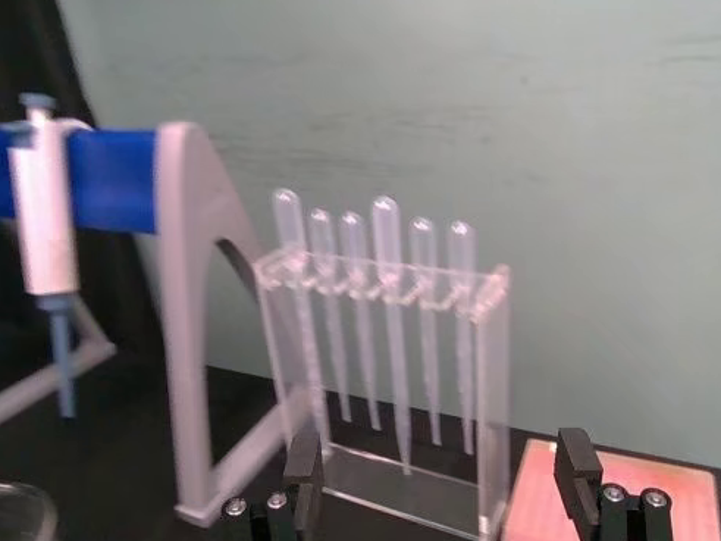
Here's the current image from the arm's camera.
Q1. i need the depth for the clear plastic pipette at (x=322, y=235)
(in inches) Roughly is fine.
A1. Approximately 14 inches.

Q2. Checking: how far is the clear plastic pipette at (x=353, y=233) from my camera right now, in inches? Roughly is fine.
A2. Approximately 14 inches.

